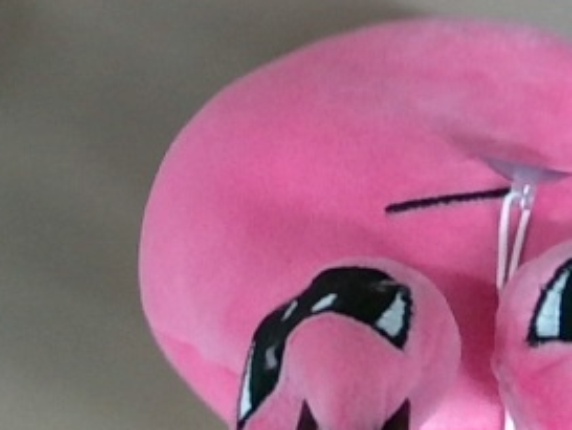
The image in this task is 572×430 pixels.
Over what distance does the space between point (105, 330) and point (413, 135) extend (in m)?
0.365

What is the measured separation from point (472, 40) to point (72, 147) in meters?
0.299

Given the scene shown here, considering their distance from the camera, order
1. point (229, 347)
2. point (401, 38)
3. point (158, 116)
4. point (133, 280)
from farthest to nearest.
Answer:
point (133, 280) → point (158, 116) → point (401, 38) → point (229, 347)

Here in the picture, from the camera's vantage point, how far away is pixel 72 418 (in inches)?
22.94

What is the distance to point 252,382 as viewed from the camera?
16.8 centimetres

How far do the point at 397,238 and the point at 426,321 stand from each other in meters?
0.051

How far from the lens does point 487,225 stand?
209 mm

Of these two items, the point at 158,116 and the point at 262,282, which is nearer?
the point at 262,282

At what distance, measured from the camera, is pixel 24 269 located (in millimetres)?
554

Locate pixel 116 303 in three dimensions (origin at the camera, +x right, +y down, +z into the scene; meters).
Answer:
(-0.106, 0.055, 0.547)

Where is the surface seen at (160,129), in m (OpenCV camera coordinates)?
(-0.074, -0.052, 0.502)

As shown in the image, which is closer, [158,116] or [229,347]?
[229,347]

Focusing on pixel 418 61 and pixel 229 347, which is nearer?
pixel 229 347

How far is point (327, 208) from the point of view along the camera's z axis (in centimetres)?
22.6

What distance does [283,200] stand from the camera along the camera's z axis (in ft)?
0.765

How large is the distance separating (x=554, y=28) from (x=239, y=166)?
0.255 metres

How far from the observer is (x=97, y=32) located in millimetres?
492

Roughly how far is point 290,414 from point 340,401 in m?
0.012

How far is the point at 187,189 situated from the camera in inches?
10.37

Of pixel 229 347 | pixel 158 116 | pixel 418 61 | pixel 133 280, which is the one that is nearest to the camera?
pixel 229 347

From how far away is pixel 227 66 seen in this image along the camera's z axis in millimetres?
479

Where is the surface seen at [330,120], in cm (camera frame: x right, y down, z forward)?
(1.4, -2.9, 24.9)

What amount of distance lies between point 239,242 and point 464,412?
3.24 inches
